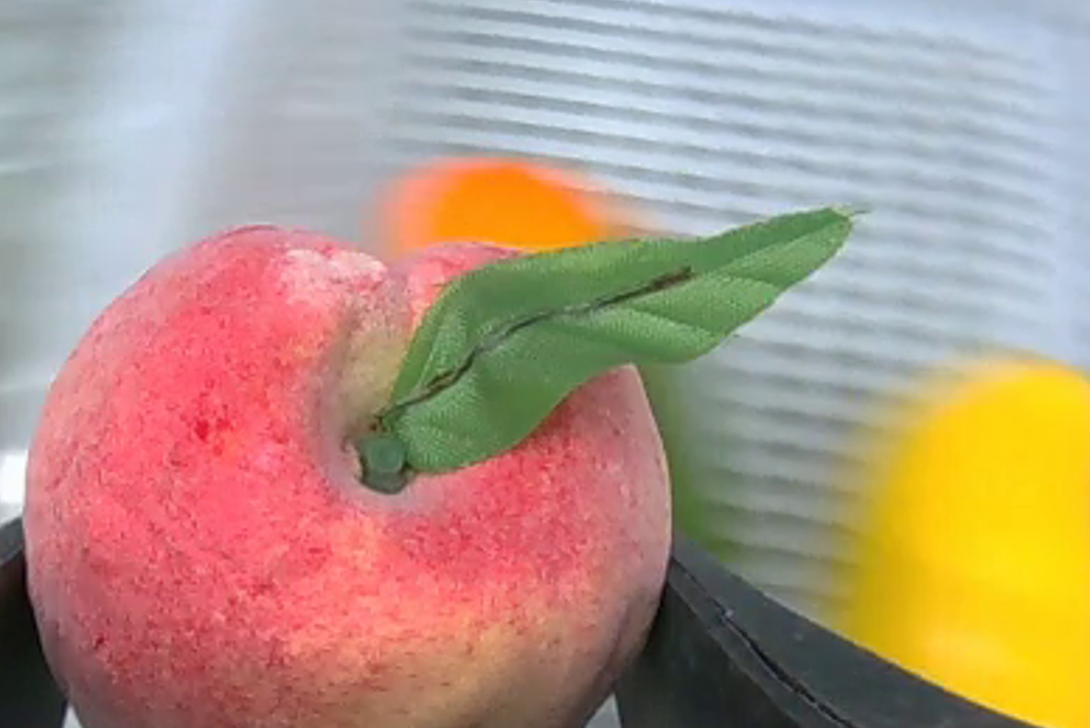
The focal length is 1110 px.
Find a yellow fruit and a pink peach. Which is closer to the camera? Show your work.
Yellow fruit: at (993, 586), depth ~ 21.7 cm
Pink peach: at (344, 670), depth ~ 9.5 cm
Comparison: 9.5 < 21.7
Closer to the camera: pink peach
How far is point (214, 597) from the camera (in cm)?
9.6
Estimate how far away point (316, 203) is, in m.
0.316
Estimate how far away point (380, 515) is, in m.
0.099
